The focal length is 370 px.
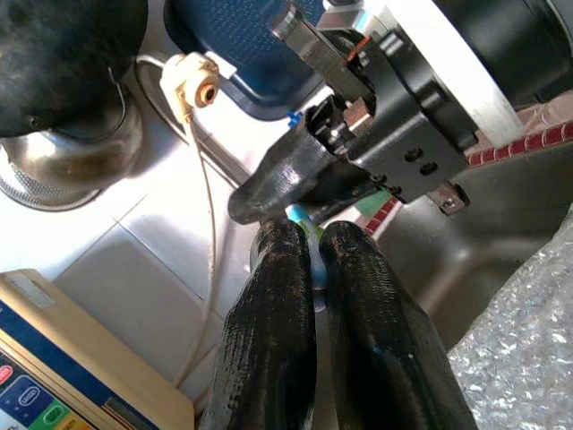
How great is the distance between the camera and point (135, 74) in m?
0.489

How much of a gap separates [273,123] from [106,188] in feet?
0.932

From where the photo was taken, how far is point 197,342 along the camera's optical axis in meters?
0.535

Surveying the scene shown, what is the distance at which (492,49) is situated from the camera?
90mm

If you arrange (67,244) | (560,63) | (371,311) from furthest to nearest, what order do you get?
(67,244), (560,63), (371,311)

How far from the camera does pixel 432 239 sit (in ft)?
1.744

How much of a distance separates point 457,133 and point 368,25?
0.042 meters

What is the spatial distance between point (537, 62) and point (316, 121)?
6.2 centimetres

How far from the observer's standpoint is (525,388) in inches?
5.66

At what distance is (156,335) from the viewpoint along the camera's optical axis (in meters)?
0.526

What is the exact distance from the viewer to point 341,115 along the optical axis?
0.375 feet

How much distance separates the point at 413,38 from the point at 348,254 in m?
0.056

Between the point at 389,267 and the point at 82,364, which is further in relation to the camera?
the point at 82,364

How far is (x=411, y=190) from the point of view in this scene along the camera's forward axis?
0.121 meters

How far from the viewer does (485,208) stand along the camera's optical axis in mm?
470

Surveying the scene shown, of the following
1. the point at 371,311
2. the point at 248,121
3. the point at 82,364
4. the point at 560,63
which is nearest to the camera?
the point at 371,311

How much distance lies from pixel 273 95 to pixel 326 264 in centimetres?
51.9

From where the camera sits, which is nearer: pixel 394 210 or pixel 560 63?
pixel 560 63

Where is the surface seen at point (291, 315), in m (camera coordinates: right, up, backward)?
(0.001, -0.017, -0.061)

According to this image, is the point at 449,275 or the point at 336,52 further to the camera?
the point at 449,275

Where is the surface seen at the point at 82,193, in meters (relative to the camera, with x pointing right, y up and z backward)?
(-0.296, 0.031, -0.521)

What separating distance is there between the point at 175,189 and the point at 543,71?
1.731ft

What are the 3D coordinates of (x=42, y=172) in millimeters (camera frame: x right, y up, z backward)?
(-302, 53, -443)
